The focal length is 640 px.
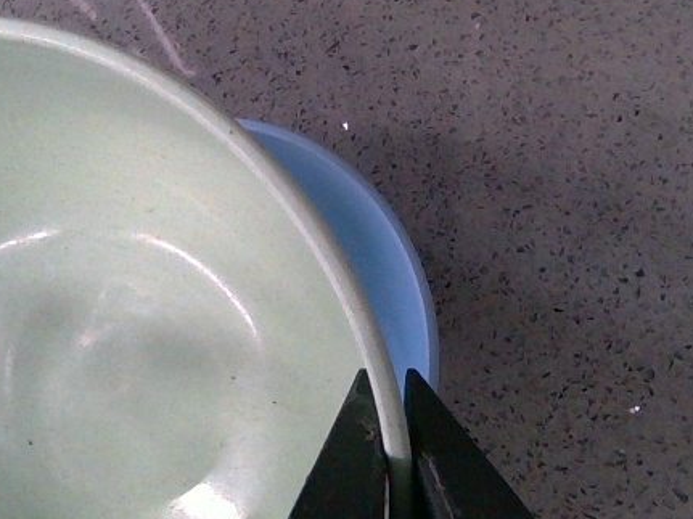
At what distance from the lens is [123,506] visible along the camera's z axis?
0.139 m

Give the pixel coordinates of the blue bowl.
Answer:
[365,253]

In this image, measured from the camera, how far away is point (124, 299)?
13.7 cm

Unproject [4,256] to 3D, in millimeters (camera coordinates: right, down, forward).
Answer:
(-75, -1, 137)

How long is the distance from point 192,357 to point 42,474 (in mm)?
45

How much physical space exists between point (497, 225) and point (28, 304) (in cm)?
13.9

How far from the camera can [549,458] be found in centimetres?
19.0

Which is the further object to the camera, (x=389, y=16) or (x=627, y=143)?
(x=389, y=16)

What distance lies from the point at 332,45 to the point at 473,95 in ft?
0.184

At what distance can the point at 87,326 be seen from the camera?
0.456 ft

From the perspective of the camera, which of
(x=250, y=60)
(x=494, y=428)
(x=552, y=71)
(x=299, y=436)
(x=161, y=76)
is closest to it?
(x=161, y=76)

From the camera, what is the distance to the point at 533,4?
0.224m

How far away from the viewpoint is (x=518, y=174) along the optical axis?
0.691 ft

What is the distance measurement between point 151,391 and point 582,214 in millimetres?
141

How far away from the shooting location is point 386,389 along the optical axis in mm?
83

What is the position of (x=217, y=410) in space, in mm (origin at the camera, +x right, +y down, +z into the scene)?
(-27, 32, 135)

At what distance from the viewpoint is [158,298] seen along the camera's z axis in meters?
0.135

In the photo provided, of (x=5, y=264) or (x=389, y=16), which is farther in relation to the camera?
(x=389, y=16)

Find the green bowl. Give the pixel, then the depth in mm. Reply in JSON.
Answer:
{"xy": [61, 333], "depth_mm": 140}
